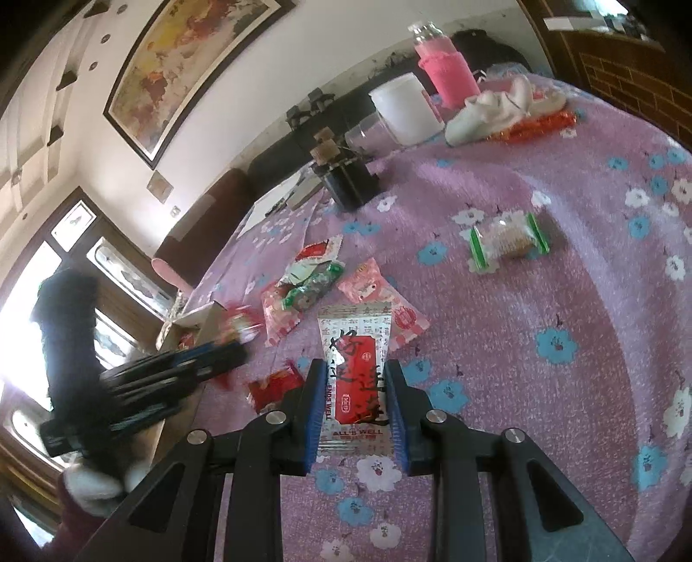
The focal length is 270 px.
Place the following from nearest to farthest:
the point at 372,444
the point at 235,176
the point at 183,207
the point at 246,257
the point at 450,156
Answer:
1. the point at 372,444
2. the point at 450,156
3. the point at 246,257
4. the point at 235,176
5. the point at 183,207

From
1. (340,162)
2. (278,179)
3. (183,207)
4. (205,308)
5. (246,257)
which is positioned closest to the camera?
(340,162)

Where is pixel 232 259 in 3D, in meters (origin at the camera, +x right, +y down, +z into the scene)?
(-0.266, -0.084, 0.541)

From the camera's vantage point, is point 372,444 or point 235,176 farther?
point 235,176

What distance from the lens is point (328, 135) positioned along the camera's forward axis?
0.417m

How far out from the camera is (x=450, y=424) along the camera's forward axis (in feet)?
0.239

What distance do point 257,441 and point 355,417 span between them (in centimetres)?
4.9

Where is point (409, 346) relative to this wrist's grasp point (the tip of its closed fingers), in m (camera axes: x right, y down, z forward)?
(0.034, -0.006, 0.034)

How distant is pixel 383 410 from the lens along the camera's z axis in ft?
0.344

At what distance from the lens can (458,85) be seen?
321mm

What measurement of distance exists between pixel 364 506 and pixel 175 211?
9.714ft

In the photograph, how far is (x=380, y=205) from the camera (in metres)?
0.286

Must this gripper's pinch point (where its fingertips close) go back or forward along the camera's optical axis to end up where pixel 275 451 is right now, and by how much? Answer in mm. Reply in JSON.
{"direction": "back", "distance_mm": 63}

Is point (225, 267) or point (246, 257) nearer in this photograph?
point (246, 257)

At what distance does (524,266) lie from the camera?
5.60 inches

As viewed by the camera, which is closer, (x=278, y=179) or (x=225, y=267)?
(x=225, y=267)

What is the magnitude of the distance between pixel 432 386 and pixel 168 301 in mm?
3691

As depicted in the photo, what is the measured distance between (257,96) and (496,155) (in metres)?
1.826

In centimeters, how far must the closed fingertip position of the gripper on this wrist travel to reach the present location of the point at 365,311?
3.1

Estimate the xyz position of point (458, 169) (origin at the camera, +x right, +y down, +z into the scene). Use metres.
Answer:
(0.103, -0.125, 0.224)

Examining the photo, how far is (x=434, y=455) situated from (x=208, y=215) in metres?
1.787

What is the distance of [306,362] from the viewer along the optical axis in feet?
0.687

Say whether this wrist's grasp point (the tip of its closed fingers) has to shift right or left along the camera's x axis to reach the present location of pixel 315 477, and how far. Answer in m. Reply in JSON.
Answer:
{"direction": "left", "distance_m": 0.024}

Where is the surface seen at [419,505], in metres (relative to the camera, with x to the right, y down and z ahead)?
(0.032, 0.101, 0.097)

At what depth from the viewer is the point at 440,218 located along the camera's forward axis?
0.215 metres

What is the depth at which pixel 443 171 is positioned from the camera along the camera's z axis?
0.238 metres
